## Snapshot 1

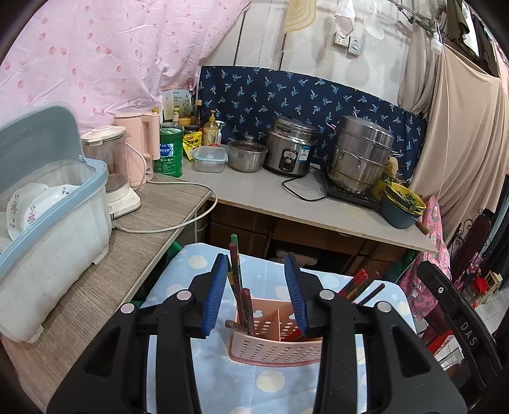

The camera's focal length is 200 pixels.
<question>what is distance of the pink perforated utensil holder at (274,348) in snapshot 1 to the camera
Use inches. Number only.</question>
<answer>8.4</answer>
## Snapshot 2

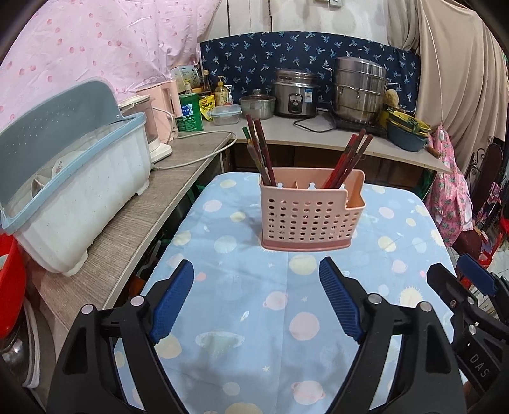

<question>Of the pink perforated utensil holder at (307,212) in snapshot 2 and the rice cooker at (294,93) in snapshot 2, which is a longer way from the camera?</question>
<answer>rice cooker</answer>
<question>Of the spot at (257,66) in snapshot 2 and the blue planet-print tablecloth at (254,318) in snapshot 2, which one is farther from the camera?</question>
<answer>spot at (257,66) in snapshot 2</answer>
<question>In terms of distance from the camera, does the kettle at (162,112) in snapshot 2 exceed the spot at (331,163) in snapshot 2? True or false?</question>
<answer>False</answer>
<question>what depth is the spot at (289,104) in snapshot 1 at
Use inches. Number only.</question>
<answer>38.5</answer>
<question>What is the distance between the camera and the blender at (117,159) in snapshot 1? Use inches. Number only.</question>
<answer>16.9</answer>
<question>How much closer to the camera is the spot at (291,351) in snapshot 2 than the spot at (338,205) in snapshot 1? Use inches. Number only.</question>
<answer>21.8</answer>
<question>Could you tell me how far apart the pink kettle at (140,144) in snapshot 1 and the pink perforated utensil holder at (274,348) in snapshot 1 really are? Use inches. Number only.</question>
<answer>24.4</answer>
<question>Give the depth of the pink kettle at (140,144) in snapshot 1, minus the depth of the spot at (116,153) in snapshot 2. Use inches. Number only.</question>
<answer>8.2</answer>
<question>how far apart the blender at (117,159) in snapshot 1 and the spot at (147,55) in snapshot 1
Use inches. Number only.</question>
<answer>18.9</answer>
